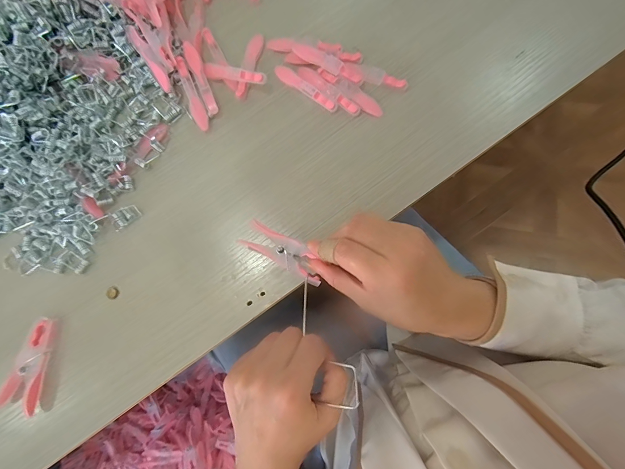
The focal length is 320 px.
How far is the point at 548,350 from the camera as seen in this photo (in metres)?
0.259

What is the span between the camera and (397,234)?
0.234 metres

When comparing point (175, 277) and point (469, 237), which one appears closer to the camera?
point (175, 277)

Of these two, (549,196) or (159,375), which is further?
(549,196)

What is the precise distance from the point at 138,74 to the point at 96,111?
0.190 feet

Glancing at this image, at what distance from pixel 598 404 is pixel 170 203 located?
0.355m

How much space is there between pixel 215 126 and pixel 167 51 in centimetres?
8.2

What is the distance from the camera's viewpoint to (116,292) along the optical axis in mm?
295

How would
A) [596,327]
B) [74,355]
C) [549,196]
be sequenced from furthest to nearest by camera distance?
[549,196] > [74,355] > [596,327]

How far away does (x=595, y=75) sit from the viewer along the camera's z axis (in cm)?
106.0

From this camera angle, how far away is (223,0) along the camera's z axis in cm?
35.5

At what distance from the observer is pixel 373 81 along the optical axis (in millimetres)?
321

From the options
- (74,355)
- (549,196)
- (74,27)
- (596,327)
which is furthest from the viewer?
(549,196)

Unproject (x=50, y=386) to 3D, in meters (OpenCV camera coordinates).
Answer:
(-0.229, 0.133, 0.278)

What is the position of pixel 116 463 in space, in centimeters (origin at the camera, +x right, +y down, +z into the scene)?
(-40.0, 46.6, 64.7)

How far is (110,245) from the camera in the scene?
0.302 m

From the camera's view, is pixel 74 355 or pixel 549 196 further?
pixel 549 196

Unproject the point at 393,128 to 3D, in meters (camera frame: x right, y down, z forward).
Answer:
(0.080, -0.105, 0.314)

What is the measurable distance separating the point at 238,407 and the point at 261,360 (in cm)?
4.3

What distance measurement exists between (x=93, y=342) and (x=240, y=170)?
206mm

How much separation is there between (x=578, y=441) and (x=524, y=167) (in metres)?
1.073

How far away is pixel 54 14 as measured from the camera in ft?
1.031

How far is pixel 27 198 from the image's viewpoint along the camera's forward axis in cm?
30.5
